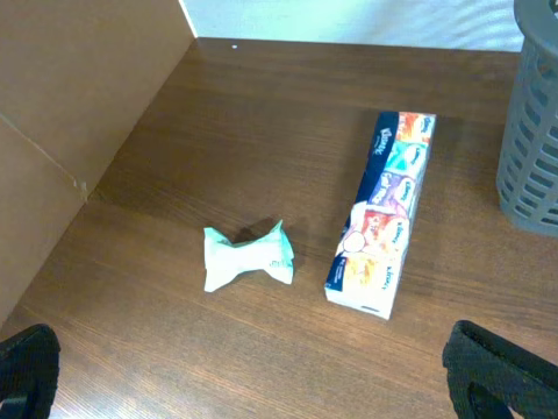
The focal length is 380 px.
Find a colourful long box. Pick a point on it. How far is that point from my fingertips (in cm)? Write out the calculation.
Where the fingertips would meet: at (259, 344), depth: about 9.5 cm
Colourful long box: at (362, 283), depth: about 40.5 cm
Forward = object depth - fingertip depth = 40.5 - 9.5 = 31.0 cm
Right of the fingertips: about 10.7 cm
Down from the fingertips: about 4.4 cm
Total distance = sqrt(forward^2 + right^2 + down^2) = sqrt(31.0^2 + 10.7^2 + 4.4^2) = 33.1 cm
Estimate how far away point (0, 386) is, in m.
0.07
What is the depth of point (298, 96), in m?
0.65
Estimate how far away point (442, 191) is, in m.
0.49
